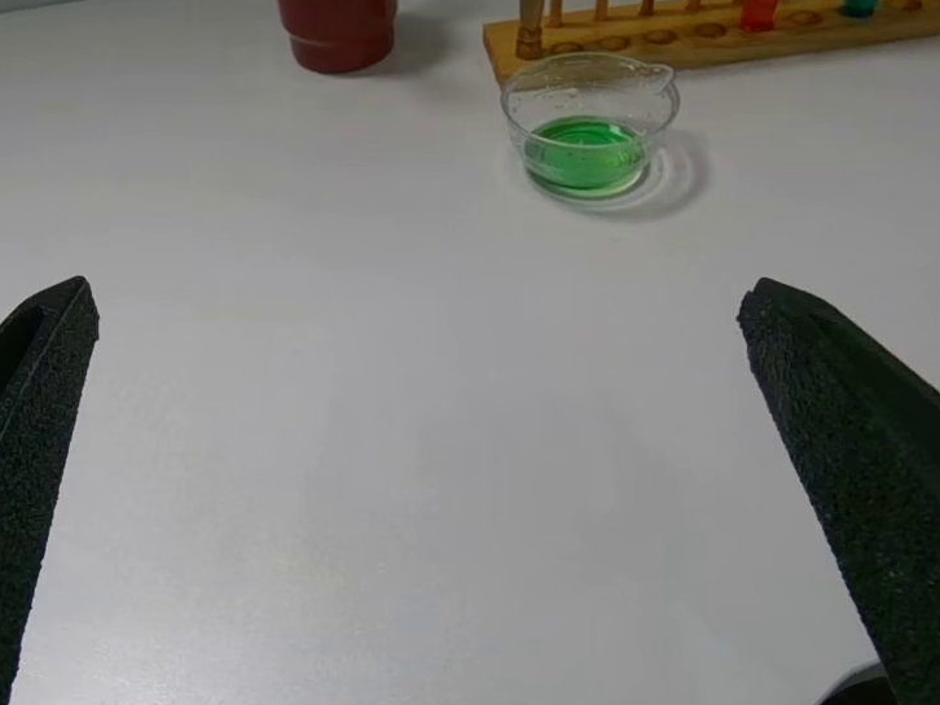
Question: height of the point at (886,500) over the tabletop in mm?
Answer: Around 192 mm

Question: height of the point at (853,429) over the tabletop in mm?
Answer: Around 193 mm

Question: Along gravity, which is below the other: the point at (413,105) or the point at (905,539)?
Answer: The point at (413,105)

